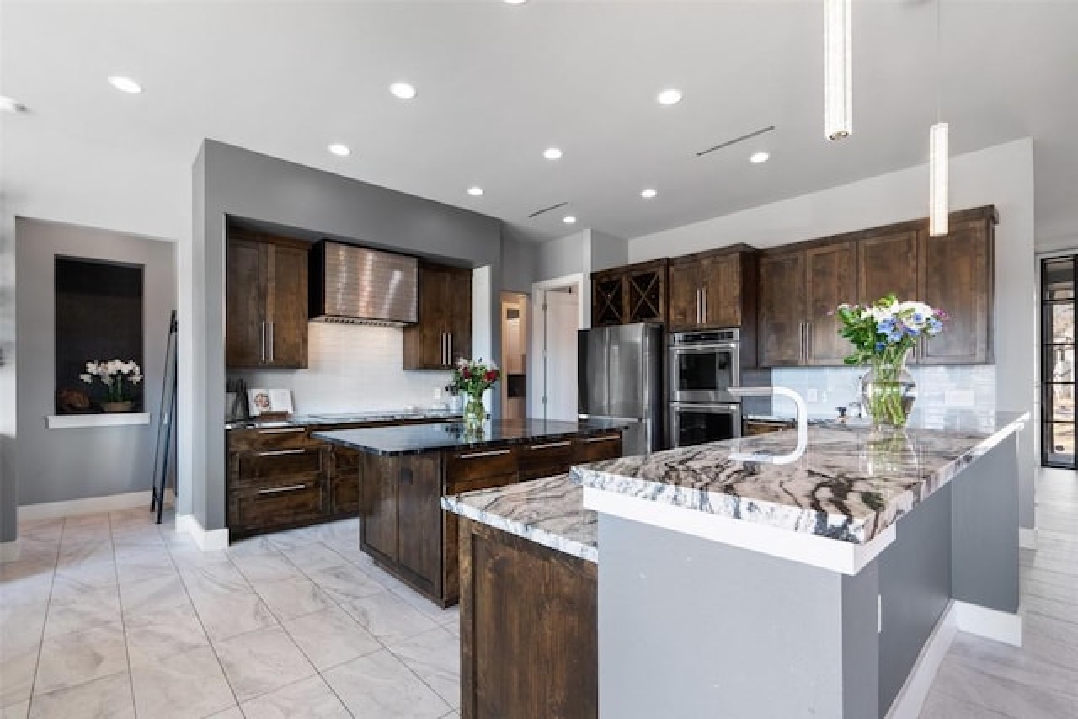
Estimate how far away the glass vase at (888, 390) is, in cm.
181.6
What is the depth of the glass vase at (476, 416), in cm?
338.1
